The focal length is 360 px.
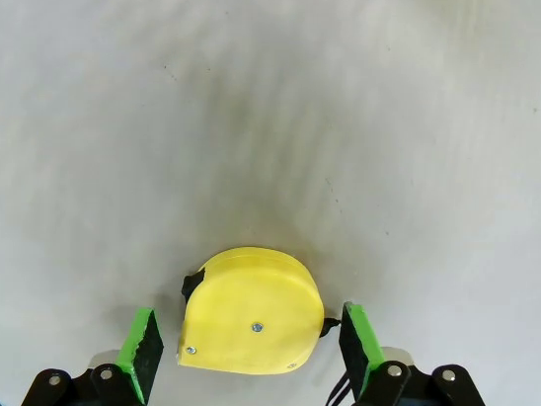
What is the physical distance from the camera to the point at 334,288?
159 mm

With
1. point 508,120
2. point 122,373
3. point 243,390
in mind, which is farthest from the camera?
point 243,390

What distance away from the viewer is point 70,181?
0.146m

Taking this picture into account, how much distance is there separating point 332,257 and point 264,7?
105mm

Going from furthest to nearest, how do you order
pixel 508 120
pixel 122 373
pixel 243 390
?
pixel 243 390
pixel 508 120
pixel 122 373

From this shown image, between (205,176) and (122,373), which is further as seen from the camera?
(205,176)

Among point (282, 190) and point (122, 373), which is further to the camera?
point (282, 190)

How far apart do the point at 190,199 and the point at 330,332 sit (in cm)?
9.3

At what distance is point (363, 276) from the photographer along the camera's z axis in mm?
156

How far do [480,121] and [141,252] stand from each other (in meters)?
0.159

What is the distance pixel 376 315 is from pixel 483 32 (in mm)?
136

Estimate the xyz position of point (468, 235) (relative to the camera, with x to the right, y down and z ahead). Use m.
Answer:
(0.090, 0.015, 0.147)

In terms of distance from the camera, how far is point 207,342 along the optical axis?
129 millimetres

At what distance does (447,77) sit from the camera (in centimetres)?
12.4

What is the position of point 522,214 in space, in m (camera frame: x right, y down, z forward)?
(0.120, 0.005, 0.142)

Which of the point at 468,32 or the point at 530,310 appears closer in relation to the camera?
the point at 468,32

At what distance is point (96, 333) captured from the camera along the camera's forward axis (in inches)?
7.02

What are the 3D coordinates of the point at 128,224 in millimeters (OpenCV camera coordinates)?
(-63, 10, 152)

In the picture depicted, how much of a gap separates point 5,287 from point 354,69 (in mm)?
221

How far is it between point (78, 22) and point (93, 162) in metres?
0.061

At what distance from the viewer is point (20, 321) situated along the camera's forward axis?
181 millimetres

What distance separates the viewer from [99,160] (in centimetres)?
14.2

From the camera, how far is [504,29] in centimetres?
11.4
